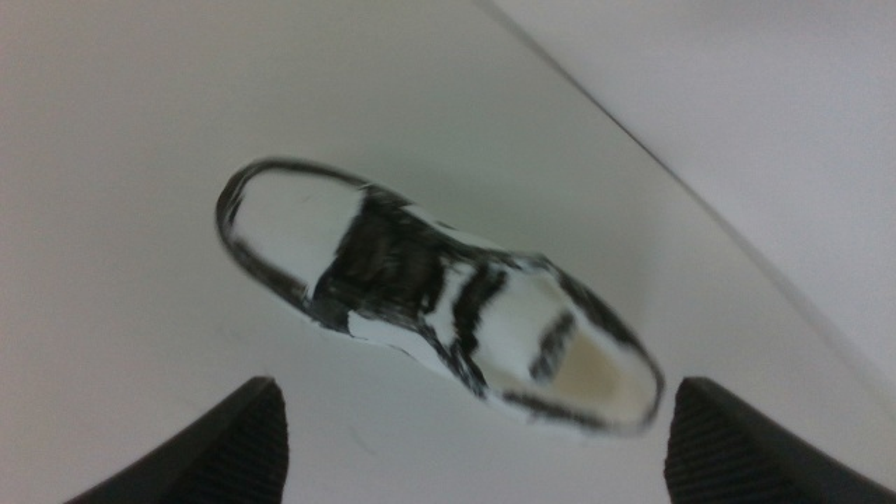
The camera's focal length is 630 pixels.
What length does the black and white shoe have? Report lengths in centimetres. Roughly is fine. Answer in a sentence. Taking its longest dimension, the black and white shoe measures about 16cm.
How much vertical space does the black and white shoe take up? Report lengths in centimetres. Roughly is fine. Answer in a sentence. In this pose, the height of the black and white shoe is 7cm.
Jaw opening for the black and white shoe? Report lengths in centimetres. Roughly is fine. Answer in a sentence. The black and white shoe is roughly 4cm across.
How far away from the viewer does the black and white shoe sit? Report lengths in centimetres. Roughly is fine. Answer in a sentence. The distance between the camera and the black and white shoe comes out to 20cm.
